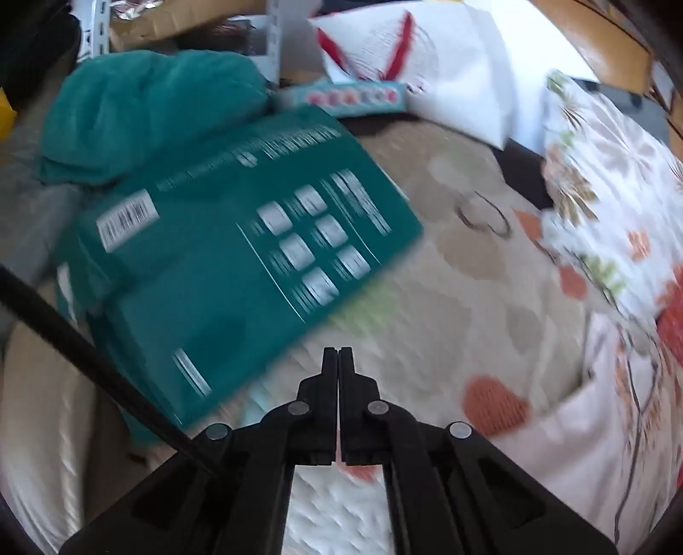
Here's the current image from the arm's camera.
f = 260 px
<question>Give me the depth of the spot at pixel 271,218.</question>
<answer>19.6 cm</answer>
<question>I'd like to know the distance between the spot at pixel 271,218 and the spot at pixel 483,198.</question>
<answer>40.4 cm</answer>
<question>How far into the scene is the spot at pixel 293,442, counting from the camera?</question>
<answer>6.7 cm</answer>
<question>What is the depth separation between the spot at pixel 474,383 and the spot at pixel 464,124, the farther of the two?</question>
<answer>22.2 cm</answer>
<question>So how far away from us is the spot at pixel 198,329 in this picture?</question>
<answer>15.6 cm</answer>
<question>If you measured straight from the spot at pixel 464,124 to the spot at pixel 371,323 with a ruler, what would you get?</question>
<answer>47.6 cm</answer>
